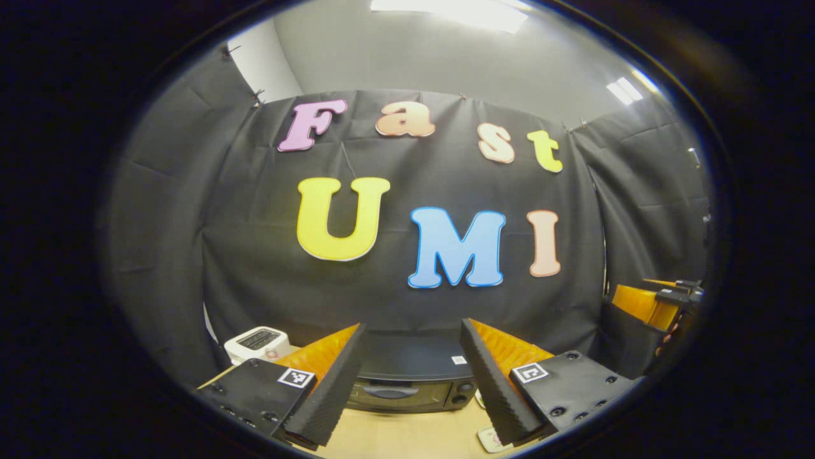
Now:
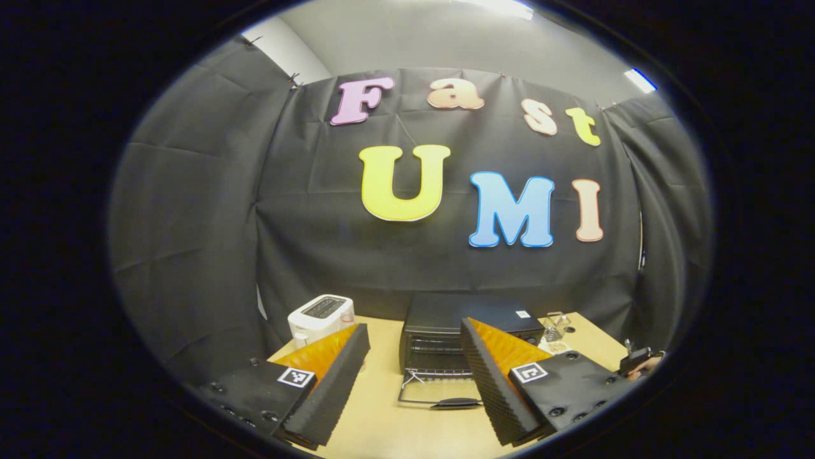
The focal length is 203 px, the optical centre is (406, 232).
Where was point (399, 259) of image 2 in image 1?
[333, 298]
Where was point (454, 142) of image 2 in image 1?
[397, 174]
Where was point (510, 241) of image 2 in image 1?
[454, 281]
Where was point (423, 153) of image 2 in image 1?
[361, 187]
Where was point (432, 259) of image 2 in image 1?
[367, 300]
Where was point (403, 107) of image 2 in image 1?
[350, 134]
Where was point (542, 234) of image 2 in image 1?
[490, 273]
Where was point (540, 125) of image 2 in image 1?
[495, 152]
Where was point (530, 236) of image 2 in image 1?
[476, 275]
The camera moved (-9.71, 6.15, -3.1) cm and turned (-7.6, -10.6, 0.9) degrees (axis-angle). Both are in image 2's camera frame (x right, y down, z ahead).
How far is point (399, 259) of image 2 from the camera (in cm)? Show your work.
In image 1: (333, 298)
Lens distortion: too large to triangulate
Depth by eye ≈ 72.7 cm
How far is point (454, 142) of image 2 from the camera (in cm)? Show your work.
In image 1: (397, 174)
Lens distortion: too large to triangulate
Depth by eye ≈ 71.3 cm
